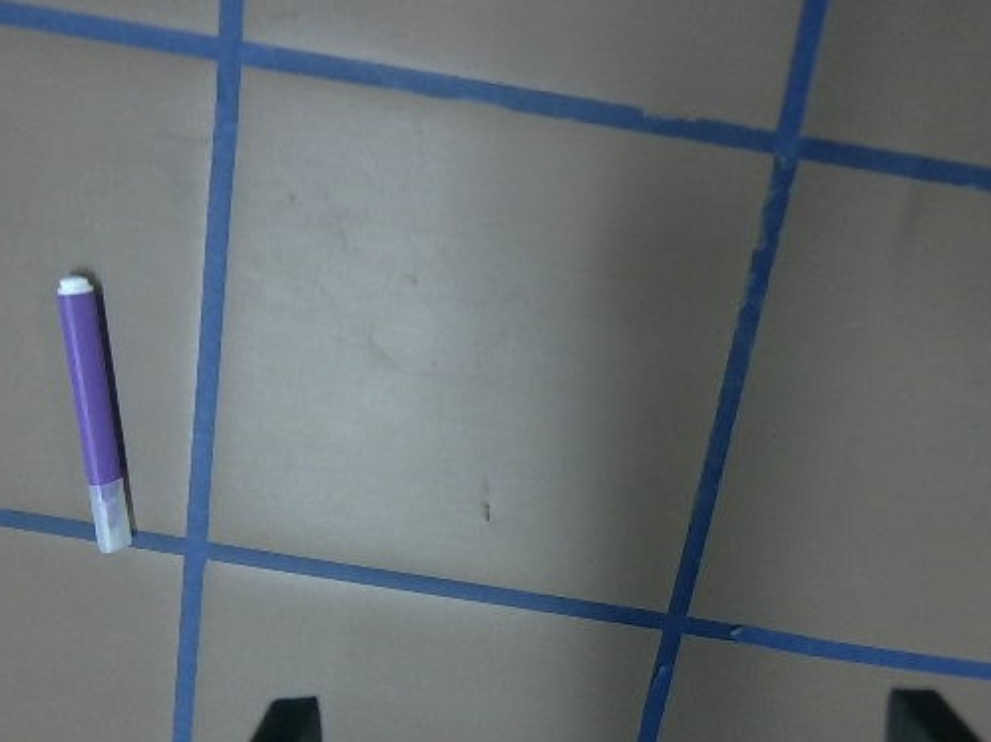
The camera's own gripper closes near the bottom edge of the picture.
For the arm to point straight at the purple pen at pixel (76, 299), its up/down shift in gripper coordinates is 65 millimetres up.
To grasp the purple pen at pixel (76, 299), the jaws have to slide left.
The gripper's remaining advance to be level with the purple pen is 255 millimetres.
